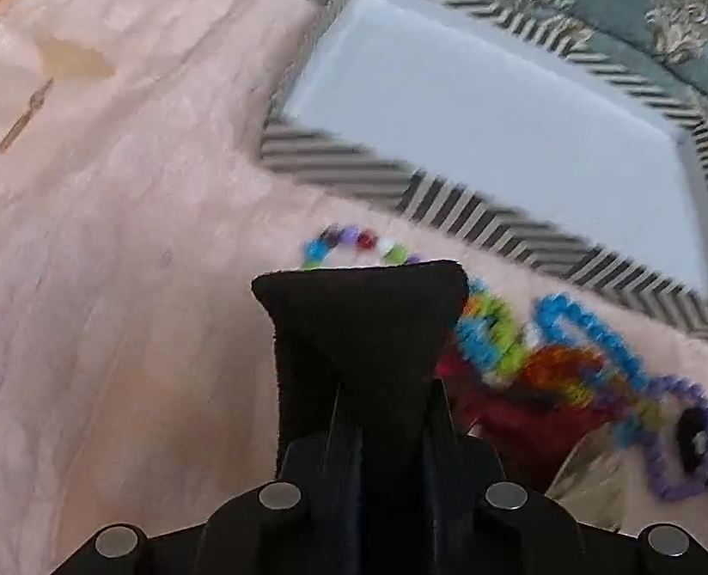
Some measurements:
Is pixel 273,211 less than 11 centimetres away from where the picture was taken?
nope
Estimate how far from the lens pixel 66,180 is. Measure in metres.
0.200 metres
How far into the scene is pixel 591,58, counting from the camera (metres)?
0.382 metres
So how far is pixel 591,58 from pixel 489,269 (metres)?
0.246 metres
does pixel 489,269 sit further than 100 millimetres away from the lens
yep
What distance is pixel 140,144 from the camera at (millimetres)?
226 millimetres
